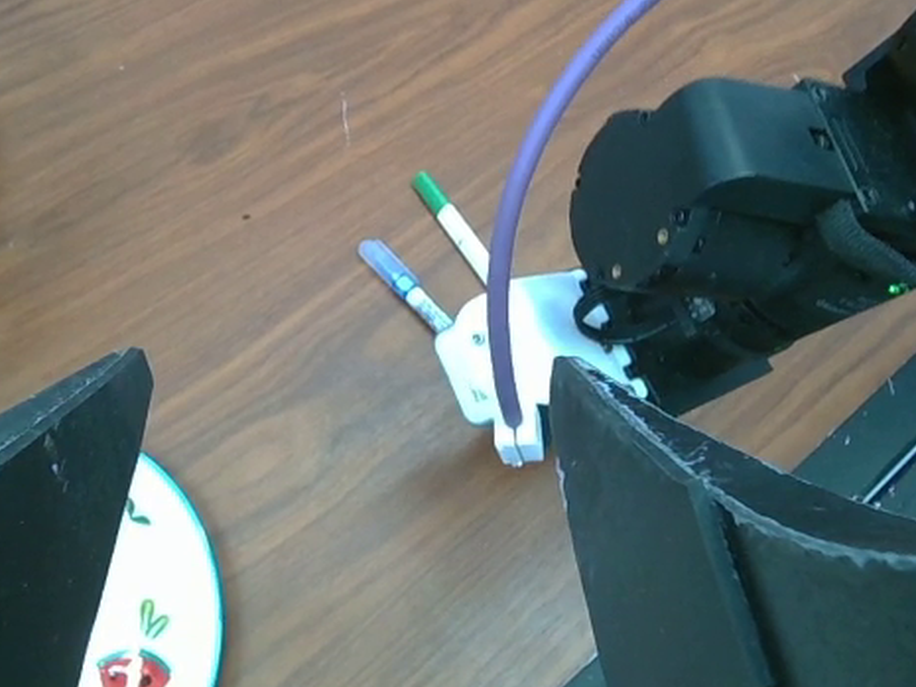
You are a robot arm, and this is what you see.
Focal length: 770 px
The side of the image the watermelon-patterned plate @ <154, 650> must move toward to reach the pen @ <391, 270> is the right.
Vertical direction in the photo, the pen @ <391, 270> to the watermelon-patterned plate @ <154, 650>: down.
